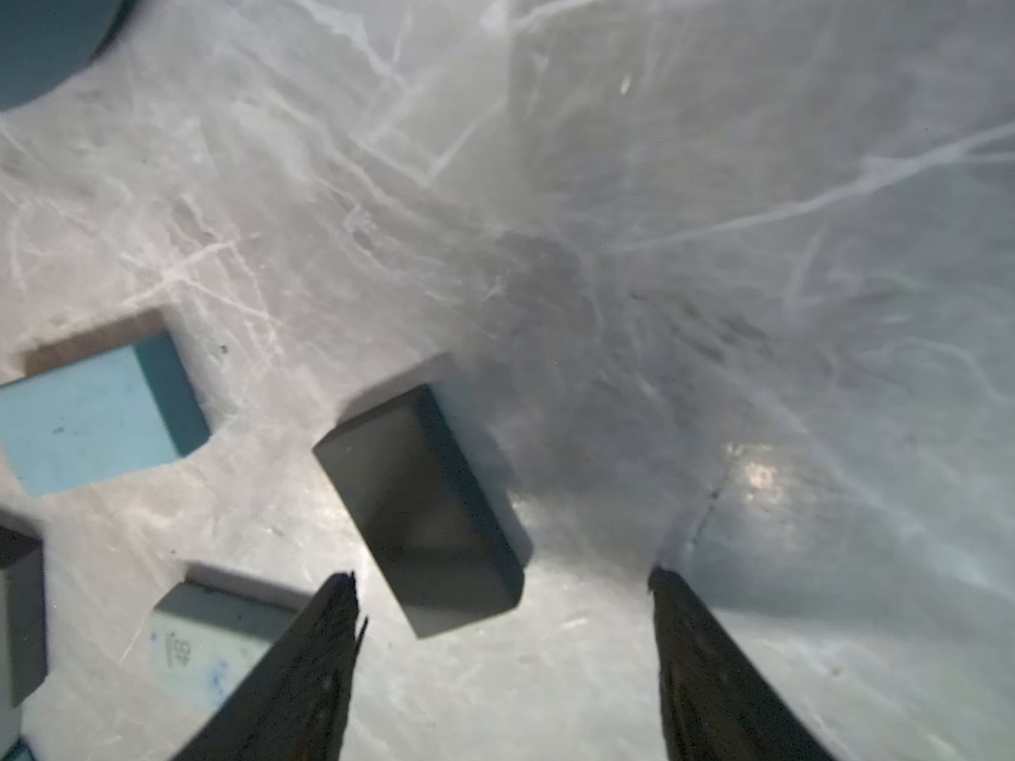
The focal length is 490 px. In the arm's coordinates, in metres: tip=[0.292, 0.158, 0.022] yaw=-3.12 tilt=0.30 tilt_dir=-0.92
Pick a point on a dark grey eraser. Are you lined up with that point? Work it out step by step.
Dark grey eraser: at (418, 507)
Where the gripper would land: (508, 596)
Gap right in the picture ≈ -0.018 m
Gap up in the picture ≈ 0.016 m
Picture right, in the arm's axes = (cos(yaw), sin(yaw)) = (cos(-3.12), sin(-3.12)) = (-1.000, -0.022)
Picture up, in the arm's axes = (-sin(yaw), cos(yaw)) = (0.022, -1.000)
Move = gap right · picture right + gap up · picture up = -0.018 · (-1.000, -0.022) + 0.016 · (0.022, -1.000) = (0.018, -0.016) m
Target = tip + move = (0.292, 0.158) + (0.018, -0.016) = (0.310, 0.142) m
Length of the move = √(0.018² + (-0.016)²) = 0.024 m
Lined up (within 0.02 m)? 0.024 ≥ 0.02, so no
